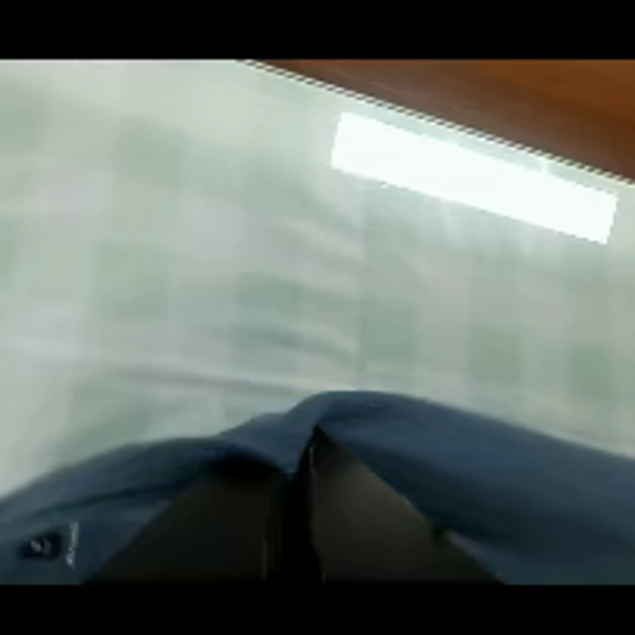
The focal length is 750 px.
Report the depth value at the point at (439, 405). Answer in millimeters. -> Somewhere near 452 mm.
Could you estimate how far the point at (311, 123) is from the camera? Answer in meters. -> Maybe 0.474 m.
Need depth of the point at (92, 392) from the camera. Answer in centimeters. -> Close to 36.5 cm.
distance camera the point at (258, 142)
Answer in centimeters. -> 45.4 cm or so.
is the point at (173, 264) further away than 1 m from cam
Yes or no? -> no
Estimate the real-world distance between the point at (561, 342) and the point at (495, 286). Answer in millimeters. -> 58 mm or so.
